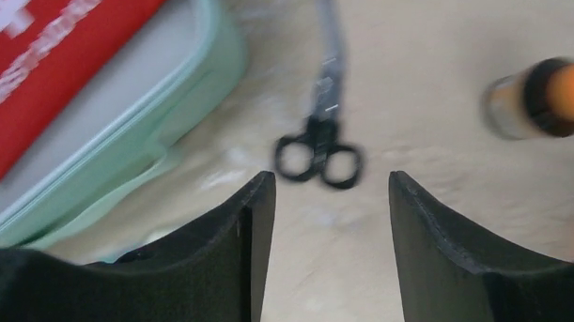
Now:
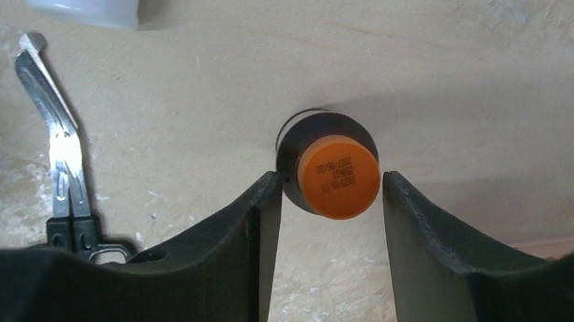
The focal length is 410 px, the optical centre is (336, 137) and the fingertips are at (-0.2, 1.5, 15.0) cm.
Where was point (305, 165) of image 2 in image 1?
[571, 75]
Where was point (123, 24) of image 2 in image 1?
out of view
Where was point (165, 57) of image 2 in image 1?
[417, 14]
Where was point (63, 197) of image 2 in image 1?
[316, 104]
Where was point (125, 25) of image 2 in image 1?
out of view
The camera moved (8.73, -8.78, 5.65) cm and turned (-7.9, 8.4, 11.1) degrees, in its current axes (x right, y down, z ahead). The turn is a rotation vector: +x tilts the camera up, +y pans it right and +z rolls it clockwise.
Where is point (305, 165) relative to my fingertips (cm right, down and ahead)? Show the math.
In image 1: (571, 75)
Lens distortion: small
Without the rotation = (571, 75) rotated by (7.9, -8.4, -11.1) degrees = (483, -16)
Parallax in y = -16 - 165 = -181 px
Pixels from centre = -16 - 137 = -153 px
Depth = (focal length * move down - pixels from centre * move ahead) / parallax = (410 * (-8.78) - (-153) * 5.65) / (-181) = (-3599.8 - (-864.45)) / (-181) = -2735.35 / (-181) = 15.1 cm
Right of the camera = (x - centre x) * depth / focal length = (305 - 336) * 15.1 / 410 = -1.1 cm
Down from the camera = (y - centre y) * depth / focal length = (165 - 137) * 15.1 / 410 = 1.0 cm
From the fingertips = (right, down, depth) - fingertips = (-1.1, 1.0, 15.1) - (-0.2, 1.5, 15.0) = (-0.9, -0.5, 0.1) cm
Between the fingers? yes
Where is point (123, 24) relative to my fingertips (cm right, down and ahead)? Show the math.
In image 1: out of view, so can't triangulate
Depth: about 19.2 cm
Right of the camera = (x - centre x) * depth / focal length = (123 - 336) * 19.2 / 410 = -10.0 cm
Down from the camera = (y - centre y) * depth / focal length = (24 - 137) * 19.2 / 410 = -5.3 cm
From the fingertips = (right, down, depth) - fingertips = (-10.0, -5.3, 19.2) - (-0.2, 1.5, 15.0) = (-9.8, -6.8, 4.2) cm
Between the fingers? no
